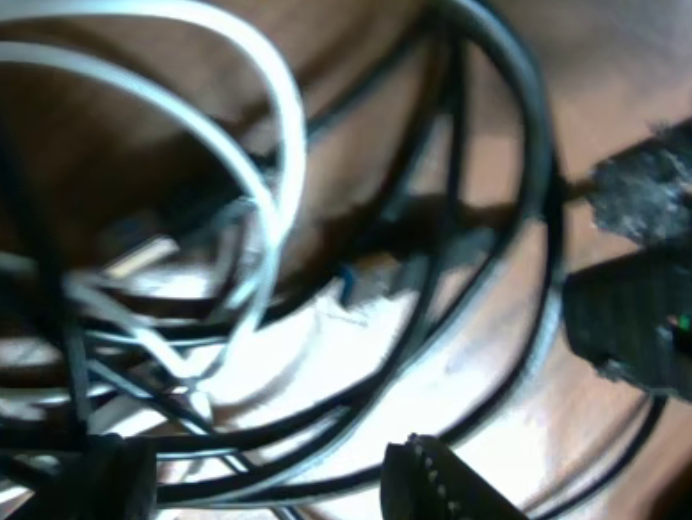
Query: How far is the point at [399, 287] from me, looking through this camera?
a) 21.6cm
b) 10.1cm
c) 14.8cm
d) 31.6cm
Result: c
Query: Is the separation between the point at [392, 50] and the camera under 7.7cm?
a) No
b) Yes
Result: a
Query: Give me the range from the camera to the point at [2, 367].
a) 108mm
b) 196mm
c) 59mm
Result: a
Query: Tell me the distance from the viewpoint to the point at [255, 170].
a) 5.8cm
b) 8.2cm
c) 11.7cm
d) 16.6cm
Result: c
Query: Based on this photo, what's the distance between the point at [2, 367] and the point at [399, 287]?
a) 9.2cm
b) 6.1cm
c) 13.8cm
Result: a
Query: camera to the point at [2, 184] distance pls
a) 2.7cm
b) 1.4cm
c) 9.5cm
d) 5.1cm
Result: c
